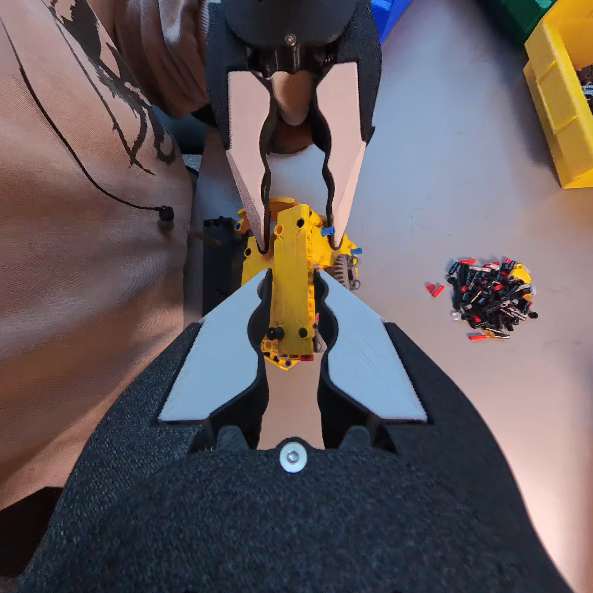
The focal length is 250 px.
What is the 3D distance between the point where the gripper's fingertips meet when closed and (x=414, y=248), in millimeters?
195

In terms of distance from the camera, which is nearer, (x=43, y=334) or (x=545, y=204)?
(x=43, y=334)

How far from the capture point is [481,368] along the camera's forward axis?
258 millimetres

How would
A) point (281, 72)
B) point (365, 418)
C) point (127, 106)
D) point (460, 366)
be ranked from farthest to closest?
point (460, 366)
point (127, 106)
point (281, 72)
point (365, 418)

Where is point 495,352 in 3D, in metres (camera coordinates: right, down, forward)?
(0.209, 0.059, 0.261)

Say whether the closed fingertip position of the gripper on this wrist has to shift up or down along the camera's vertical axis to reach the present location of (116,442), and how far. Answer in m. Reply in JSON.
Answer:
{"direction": "down", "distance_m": 0.048}

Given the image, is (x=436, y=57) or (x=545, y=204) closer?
(x=545, y=204)

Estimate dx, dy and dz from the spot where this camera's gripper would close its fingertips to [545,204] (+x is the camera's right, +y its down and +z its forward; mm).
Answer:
(299, -96, 146)

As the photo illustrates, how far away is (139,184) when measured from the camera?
211 millimetres

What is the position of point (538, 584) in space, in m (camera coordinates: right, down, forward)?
(0.039, 0.046, 0.040)

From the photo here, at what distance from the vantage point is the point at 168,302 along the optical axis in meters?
0.239

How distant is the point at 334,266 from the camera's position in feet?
0.532

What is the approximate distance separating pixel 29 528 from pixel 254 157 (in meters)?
0.447

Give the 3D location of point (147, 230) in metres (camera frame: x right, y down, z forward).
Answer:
(-0.129, -0.057, 0.216)

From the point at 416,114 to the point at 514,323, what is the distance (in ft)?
0.933

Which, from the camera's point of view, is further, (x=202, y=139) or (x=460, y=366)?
(x=202, y=139)

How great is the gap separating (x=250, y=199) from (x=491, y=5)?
0.517 metres

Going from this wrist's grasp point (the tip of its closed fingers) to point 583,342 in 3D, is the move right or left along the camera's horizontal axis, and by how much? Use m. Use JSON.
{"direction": "right", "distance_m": 0.304}

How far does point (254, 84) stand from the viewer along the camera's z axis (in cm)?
14.1

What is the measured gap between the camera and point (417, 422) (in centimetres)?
6.2

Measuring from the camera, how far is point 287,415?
0.247 metres

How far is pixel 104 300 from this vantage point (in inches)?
6.97

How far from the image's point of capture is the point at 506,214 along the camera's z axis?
296 millimetres

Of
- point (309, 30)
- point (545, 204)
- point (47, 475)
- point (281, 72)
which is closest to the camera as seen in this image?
point (309, 30)

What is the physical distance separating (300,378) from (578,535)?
0.287 meters

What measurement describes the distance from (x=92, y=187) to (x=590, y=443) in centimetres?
48.7

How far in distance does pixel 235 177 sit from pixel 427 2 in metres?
0.482
